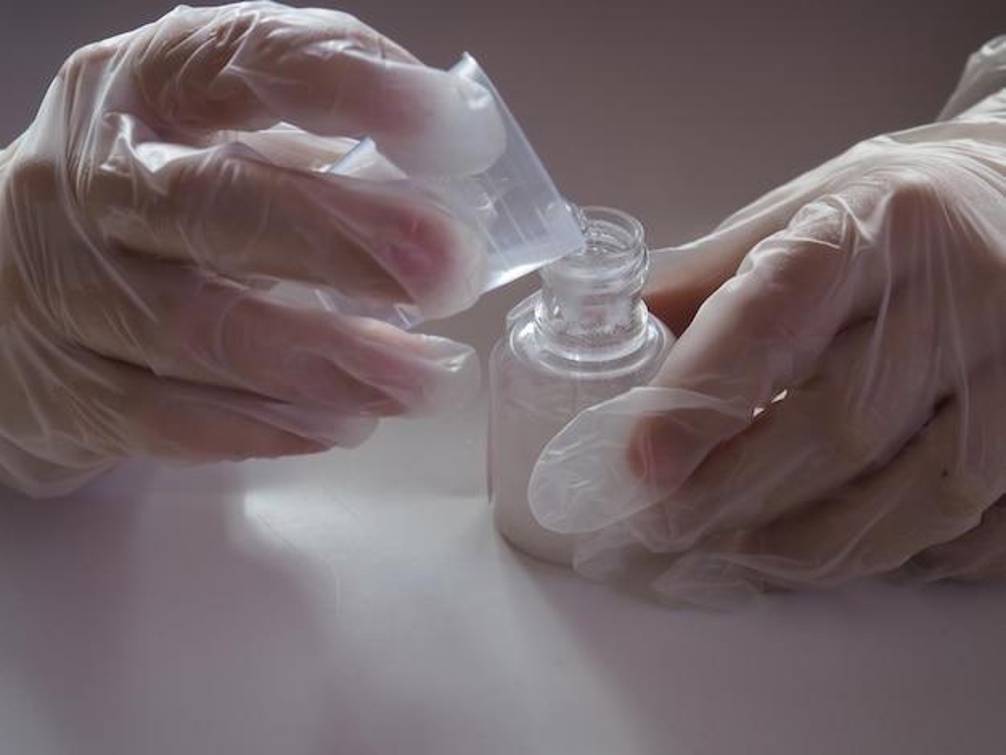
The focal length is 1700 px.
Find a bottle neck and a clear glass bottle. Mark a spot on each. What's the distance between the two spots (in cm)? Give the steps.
Bottle neck: pixel (597, 291), depth ≈ 34.8 cm
Clear glass bottle: pixel (566, 362), depth ≈ 36.2 cm
Difference across the image ≈ 1.5 cm
Depth difference = 36.2 − 34.8 = 1.4 cm
Distance = √(difference across the image² + depth difference²) = √(1.5² + 1.4²) = 2.1 cm
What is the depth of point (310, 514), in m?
0.383
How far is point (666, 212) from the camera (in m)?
0.469
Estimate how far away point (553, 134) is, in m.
0.472
